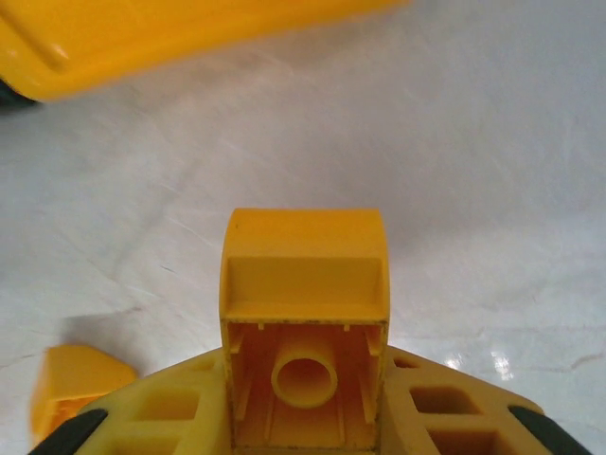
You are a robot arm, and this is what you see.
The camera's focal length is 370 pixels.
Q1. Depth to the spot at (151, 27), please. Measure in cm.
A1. 9.5

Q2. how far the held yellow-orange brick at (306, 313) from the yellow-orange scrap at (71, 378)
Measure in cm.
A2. 12.7

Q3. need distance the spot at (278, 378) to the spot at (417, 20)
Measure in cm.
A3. 11.9

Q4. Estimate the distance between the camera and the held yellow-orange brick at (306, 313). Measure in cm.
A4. 6.6

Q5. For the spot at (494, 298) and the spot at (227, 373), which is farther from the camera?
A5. spot at (494, 298)

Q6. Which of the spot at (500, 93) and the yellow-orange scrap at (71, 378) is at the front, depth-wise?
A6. spot at (500, 93)

